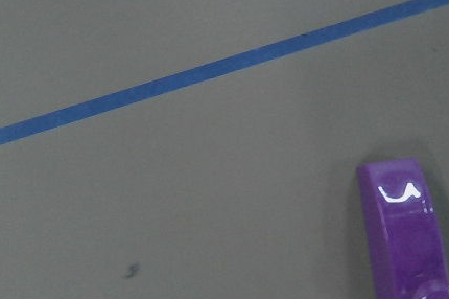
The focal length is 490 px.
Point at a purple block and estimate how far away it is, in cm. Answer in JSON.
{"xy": [416, 295], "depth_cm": 26.8}
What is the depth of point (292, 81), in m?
0.313
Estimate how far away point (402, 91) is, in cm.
31.6
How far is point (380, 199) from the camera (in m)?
0.279
